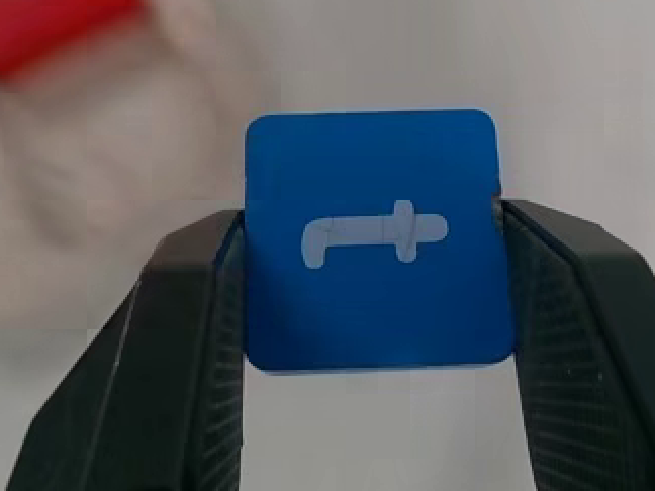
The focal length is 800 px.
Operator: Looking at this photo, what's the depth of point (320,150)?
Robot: 10.1 centimeters.
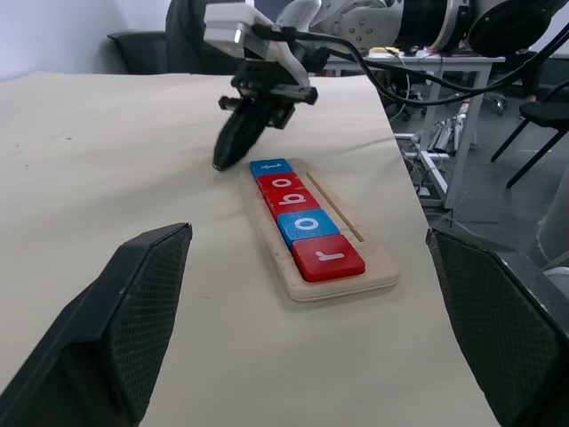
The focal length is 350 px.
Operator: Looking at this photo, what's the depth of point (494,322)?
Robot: 7.0 centimeters.
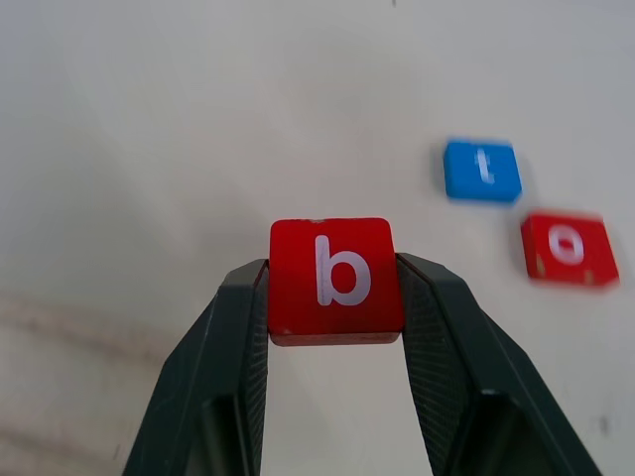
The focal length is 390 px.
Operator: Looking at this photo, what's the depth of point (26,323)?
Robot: 16.0 centimeters.
